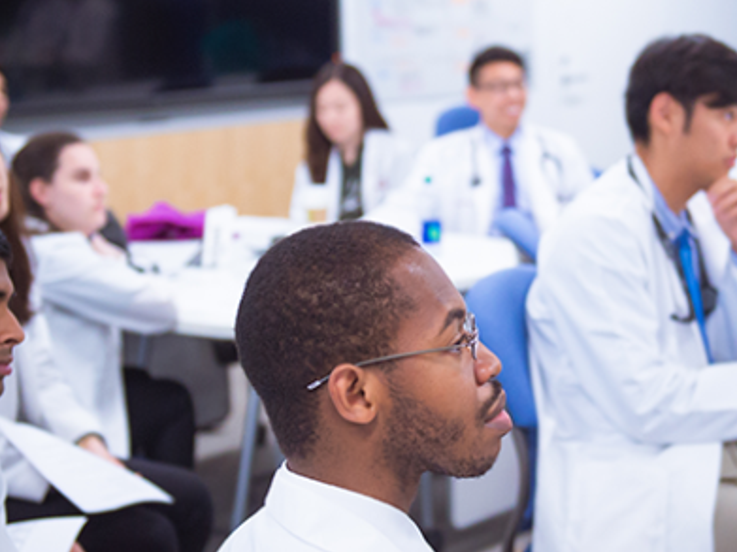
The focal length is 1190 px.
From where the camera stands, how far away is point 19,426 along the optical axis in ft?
7.55

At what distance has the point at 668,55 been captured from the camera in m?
2.20

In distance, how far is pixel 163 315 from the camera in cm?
296

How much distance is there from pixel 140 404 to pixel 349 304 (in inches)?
92.0

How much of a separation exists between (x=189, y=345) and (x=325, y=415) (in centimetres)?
312

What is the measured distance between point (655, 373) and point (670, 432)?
105 mm

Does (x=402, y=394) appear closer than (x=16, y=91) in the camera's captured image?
Yes

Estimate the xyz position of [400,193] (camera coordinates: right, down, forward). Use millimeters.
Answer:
(112, -288, 4118)

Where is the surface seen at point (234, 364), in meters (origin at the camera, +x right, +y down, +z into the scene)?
(-0.51, 0.34, 4.63)

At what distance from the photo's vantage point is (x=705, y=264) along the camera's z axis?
7.68 ft

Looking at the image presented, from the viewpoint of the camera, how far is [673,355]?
218 centimetres

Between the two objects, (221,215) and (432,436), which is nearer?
(432,436)

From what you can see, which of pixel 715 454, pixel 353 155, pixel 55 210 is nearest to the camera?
pixel 715 454

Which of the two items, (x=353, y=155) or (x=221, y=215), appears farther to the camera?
(x=353, y=155)

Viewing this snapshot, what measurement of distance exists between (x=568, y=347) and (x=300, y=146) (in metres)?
4.05

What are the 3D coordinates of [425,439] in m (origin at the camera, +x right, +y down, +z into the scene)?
(0.05, 0.15, 1.07)

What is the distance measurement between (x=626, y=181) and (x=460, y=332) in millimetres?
1207

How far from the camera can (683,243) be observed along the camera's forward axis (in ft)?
7.33

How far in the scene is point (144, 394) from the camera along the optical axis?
10.8 ft

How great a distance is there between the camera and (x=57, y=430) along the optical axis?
8.22 ft

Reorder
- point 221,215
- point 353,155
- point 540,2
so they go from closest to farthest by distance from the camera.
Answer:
point 221,215 < point 353,155 < point 540,2

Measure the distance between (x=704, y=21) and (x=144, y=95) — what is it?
415cm

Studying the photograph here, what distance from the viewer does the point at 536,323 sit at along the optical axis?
214 cm
